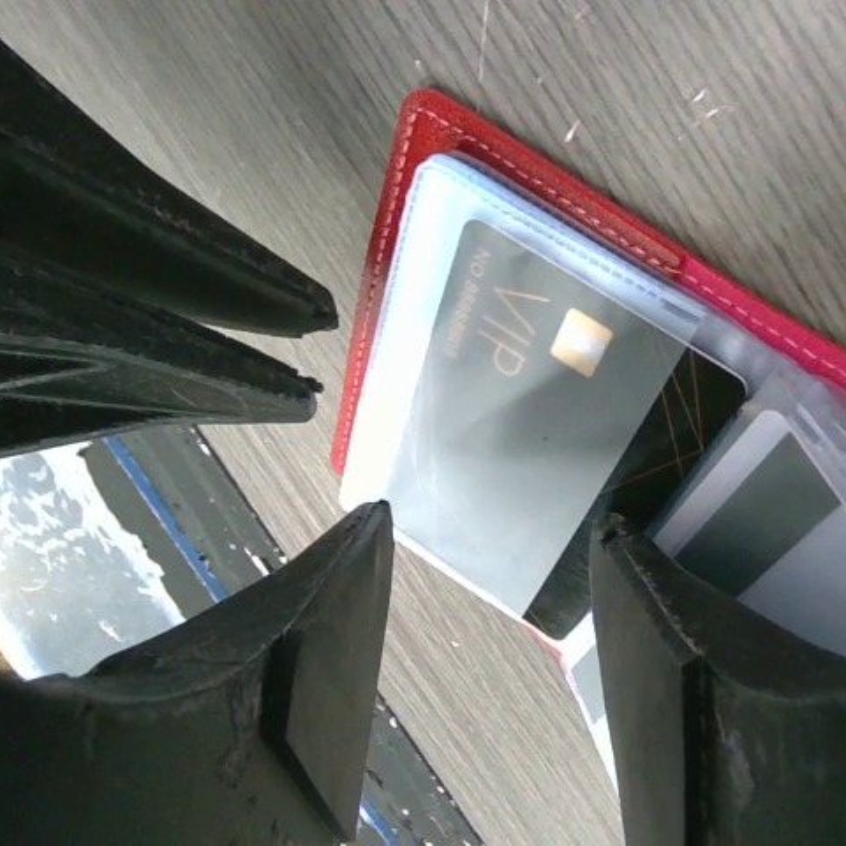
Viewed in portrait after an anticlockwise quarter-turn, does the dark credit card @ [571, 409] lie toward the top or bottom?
top
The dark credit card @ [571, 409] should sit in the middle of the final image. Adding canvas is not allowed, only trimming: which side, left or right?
left
